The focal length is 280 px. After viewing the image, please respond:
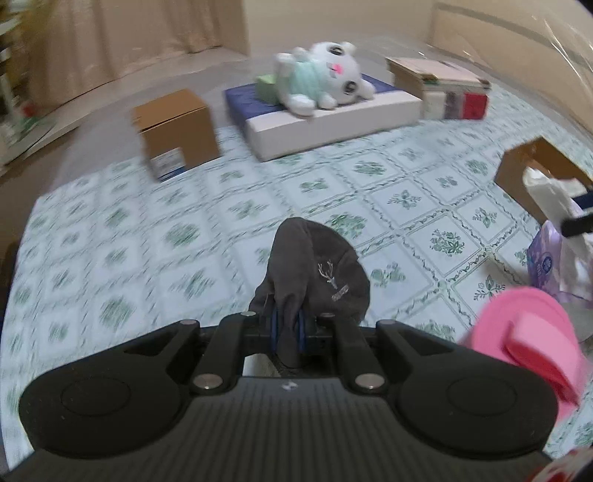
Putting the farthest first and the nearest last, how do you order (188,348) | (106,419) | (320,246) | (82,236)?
(82,236) → (320,246) → (188,348) → (106,419)

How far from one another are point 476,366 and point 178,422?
0.243 ft

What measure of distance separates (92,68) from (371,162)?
6.169 ft

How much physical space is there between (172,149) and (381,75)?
0.70 meters

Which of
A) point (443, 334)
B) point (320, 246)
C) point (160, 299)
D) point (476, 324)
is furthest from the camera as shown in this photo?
point (160, 299)

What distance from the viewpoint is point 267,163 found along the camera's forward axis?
432 millimetres

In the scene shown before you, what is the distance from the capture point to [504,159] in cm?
33.7

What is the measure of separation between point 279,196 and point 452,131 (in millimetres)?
409

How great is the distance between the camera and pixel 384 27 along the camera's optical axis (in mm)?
1142

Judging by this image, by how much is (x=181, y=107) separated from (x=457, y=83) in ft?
1.90

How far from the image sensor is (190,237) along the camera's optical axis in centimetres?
33.4

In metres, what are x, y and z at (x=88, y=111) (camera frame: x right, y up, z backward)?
(-0.945, 0.581, -0.955)

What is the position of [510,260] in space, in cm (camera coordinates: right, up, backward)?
(28.7, -3.3, -27.3)

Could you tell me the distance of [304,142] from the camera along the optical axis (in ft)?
1.44

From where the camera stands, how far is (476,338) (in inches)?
4.11

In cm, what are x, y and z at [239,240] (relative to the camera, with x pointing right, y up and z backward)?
(-5.9, -0.6, -32.6)

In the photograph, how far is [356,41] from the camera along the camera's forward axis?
115.9 cm

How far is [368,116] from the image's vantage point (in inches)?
17.70

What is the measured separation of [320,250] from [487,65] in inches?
65.68

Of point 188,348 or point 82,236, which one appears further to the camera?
point 82,236

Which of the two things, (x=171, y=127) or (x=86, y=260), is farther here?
(x=171, y=127)

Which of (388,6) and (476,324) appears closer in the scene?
(476,324)

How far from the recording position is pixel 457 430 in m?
0.04
